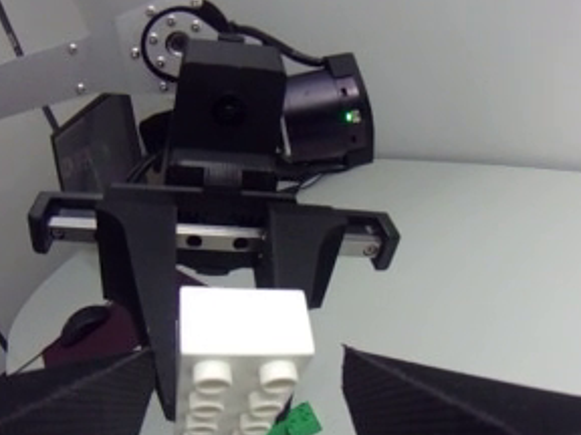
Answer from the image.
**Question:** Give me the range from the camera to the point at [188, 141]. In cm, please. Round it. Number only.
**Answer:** 19

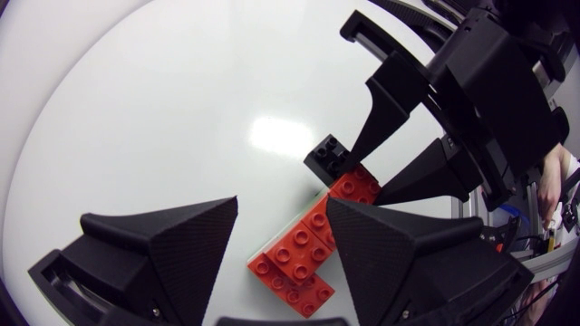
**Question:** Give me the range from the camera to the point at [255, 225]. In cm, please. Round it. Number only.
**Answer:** 19

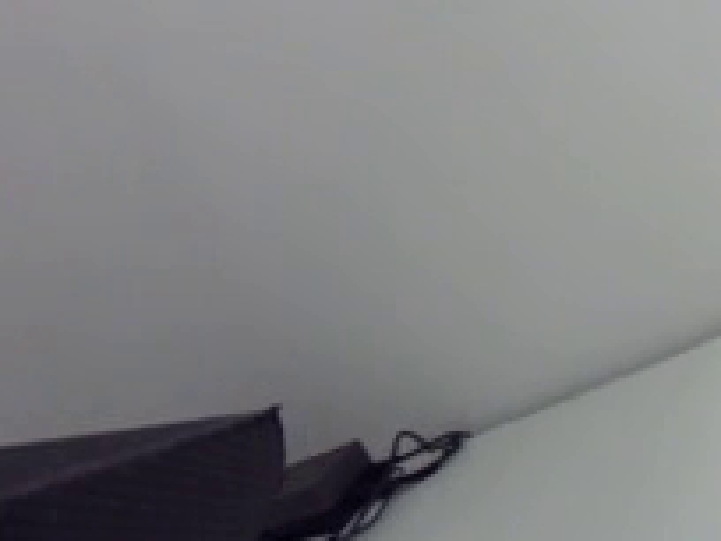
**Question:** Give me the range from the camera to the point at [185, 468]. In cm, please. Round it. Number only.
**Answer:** 9

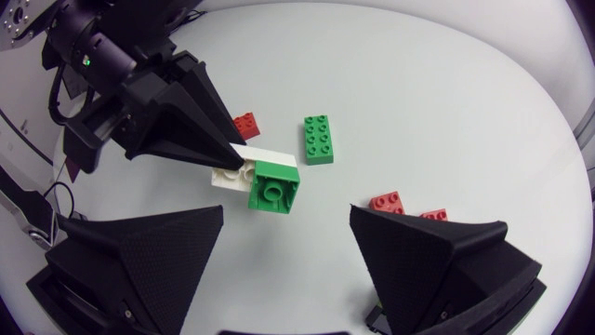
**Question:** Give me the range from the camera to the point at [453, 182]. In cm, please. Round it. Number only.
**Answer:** 21

